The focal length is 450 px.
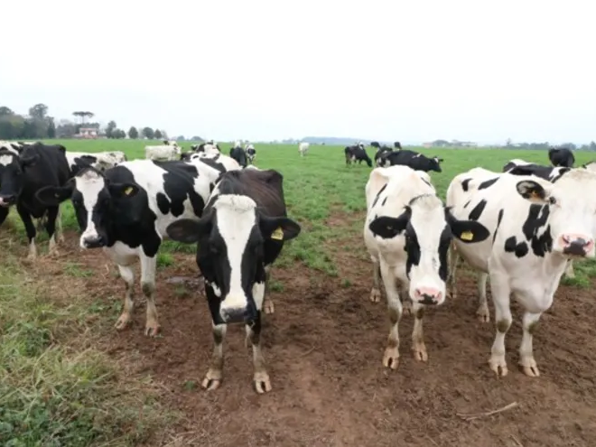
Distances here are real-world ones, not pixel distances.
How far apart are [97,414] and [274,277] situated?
396 cm

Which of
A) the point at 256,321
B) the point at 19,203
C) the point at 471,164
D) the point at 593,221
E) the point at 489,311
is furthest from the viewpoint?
the point at 471,164

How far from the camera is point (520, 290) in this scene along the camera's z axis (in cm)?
456

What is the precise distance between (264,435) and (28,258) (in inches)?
241

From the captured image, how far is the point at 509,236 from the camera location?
4524mm

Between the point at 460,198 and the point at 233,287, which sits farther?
the point at 460,198

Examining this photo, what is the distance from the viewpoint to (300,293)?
689 cm

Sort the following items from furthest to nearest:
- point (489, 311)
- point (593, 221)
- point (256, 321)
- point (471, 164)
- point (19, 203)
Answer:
point (471, 164) > point (19, 203) > point (489, 311) > point (256, 321) > point (593, 221)

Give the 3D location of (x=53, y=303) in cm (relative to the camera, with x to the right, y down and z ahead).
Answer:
(-311, 103, 591)

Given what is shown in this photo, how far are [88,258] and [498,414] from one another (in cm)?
709

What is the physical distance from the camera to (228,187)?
4943 millimetres

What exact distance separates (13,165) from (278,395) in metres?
6.57

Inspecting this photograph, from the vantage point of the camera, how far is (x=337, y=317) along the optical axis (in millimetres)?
6094

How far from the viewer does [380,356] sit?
5100mm

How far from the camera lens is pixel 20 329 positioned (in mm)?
4997

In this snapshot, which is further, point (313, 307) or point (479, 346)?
point (313, 307)

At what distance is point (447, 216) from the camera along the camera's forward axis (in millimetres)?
4531

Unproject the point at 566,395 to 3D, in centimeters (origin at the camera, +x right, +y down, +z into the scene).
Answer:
(273, 174, 439)

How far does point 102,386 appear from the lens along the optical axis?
4.24 m

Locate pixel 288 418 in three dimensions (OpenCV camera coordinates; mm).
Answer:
(-79, 1781, 4096)

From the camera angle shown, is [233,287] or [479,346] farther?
[479,346]

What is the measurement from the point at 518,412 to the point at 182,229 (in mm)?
3635

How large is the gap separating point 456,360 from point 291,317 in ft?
7.21
